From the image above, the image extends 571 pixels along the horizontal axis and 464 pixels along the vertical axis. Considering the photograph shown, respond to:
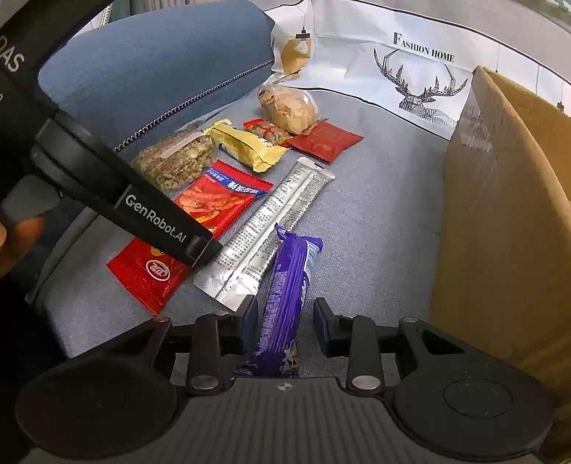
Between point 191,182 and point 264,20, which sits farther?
point 264,20

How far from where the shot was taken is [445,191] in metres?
0.24

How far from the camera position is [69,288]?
0.17 m

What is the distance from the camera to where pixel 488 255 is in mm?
106

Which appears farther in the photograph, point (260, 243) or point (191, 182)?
point (191, 182)

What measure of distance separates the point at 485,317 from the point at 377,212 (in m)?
0.15

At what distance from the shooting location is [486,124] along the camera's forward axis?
148mm

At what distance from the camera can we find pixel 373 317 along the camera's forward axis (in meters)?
0.17

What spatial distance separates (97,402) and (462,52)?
62.6 cm

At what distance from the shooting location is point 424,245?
20.5 cm

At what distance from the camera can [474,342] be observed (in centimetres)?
8.9

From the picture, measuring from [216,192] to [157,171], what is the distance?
0.06 metres

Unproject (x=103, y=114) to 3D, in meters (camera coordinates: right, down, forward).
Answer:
(-0.177, -0.116, 0.204)

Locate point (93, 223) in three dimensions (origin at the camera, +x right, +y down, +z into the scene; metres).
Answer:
(-0.186, -0.010, 0.218)

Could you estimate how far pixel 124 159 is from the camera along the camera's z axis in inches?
9.82

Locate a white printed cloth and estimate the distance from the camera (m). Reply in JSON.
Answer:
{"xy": [416, 76], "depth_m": 0.418}

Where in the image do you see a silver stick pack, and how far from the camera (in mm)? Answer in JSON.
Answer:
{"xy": [273, 220], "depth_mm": 207}

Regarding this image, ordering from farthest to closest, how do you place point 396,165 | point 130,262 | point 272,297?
point 396,165 → point 130,262 → point 272,297

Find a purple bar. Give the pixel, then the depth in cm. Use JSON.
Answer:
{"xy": [288, 278], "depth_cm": 13.9}

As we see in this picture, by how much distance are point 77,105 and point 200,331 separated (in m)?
0.24
